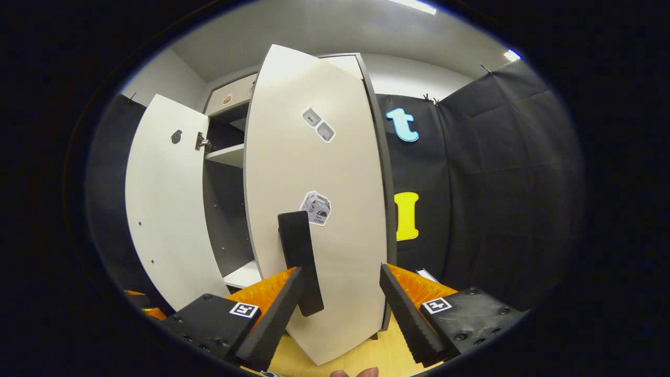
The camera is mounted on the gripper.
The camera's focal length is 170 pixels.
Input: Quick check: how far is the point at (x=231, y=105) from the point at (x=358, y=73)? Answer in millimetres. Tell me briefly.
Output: Roughly 373 millimeters.
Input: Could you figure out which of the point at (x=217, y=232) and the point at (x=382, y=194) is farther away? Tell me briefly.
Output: the point at (x=217, y=232)
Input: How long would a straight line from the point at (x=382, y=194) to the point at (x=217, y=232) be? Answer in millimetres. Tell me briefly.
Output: Somewhere around 477 millimeters.
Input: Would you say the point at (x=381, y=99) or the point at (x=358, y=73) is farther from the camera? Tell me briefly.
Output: Looks like the point at (x=381, y=99).
